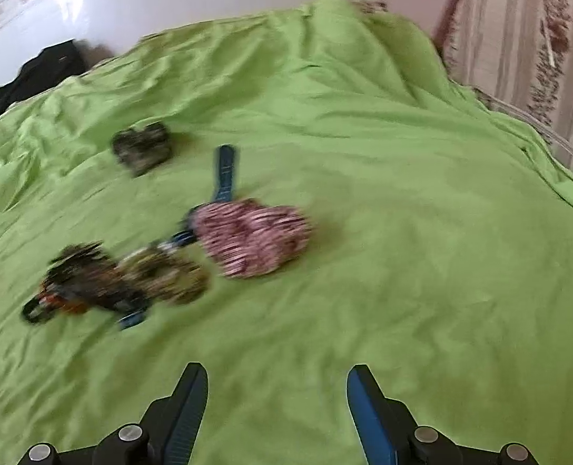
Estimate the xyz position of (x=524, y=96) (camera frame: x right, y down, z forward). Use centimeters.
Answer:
(33.7, -21.4, 34.3)

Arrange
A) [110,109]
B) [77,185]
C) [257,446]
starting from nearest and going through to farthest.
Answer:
1. [257,446]
2. [77,185]
3. [110,109]

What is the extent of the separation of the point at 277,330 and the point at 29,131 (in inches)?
26.05

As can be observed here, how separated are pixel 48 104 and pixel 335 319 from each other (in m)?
0.69

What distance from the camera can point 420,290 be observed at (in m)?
0.21

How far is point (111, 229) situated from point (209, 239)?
154 mm

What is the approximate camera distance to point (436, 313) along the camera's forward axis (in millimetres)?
199

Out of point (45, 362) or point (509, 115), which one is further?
point (509, 115)

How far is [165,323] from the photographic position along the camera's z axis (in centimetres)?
22.6

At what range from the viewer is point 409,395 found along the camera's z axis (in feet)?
0.51

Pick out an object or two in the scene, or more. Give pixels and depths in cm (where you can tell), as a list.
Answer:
- pink scrunchie (254, 237): 24.6 cm
- striped sofa (572, 61)

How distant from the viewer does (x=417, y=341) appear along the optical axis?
0.608 feet

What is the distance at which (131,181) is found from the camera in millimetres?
419

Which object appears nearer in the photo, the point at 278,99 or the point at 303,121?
the point at 303,121

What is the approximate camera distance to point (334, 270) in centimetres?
24.2

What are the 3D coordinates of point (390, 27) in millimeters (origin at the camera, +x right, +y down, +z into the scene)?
(196, -403, 508)

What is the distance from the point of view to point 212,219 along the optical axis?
270 mm

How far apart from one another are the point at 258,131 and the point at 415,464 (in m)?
0.47
